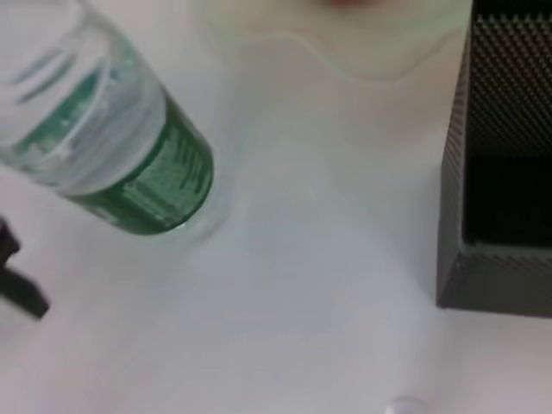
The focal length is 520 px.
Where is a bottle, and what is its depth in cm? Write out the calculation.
Position in the image: (92, 128)
Opposite edges: (53, 191), (133, 47)
Apparent span = sqrt((133 - 53)^2 + (191 - 47)^2) = 165 px
True span: about 5.7 cm
Depth = focal length * true span / apparent span = 520 * 5.7 / 165 = 18.0 cm
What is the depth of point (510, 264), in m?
0.140
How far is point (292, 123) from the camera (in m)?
0.271
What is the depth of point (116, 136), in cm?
17.4
